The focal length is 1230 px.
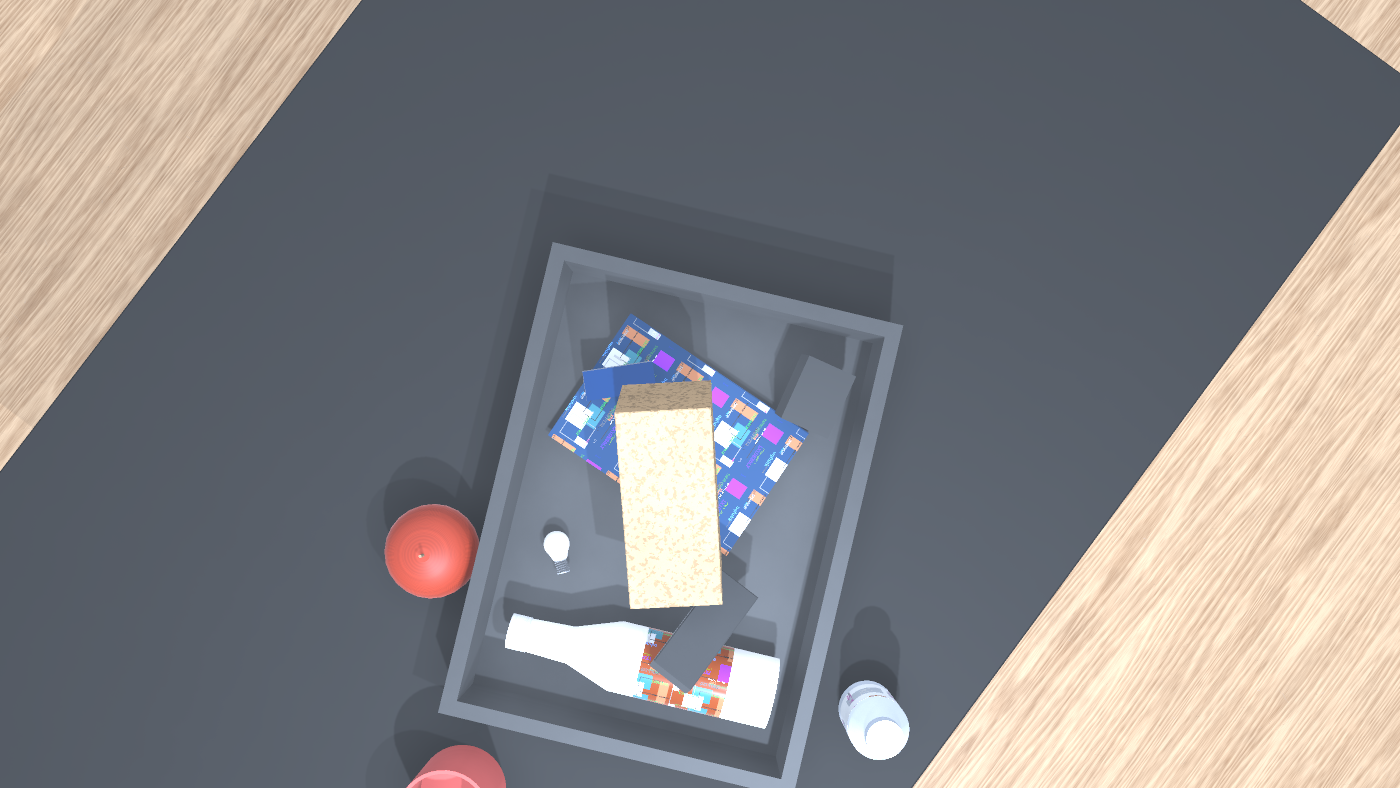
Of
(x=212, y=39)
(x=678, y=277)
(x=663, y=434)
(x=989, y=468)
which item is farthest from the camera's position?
(x=212, y=39)

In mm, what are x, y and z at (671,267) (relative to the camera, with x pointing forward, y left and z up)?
(1099, 25, 113)

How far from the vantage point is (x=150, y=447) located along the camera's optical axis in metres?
1.094

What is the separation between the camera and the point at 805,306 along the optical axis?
102.3 cm

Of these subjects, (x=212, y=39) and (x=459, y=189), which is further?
(x=212, y=39)

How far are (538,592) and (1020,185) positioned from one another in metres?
0.562

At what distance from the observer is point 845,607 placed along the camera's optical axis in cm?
108.9

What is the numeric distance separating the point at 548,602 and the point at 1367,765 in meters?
1.351

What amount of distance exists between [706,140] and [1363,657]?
4.355 feet

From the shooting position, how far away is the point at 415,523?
1.026 meters

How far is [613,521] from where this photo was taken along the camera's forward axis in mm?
1088

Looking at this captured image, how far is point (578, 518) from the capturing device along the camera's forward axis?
3.571 ft

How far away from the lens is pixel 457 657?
1.013 metres

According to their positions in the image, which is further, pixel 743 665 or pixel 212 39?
pixel 212 39

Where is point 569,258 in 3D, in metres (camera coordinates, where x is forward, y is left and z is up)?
(1.024, 0.109, 0.113)

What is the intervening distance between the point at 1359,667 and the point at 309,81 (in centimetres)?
162.5

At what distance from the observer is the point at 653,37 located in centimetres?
110.6
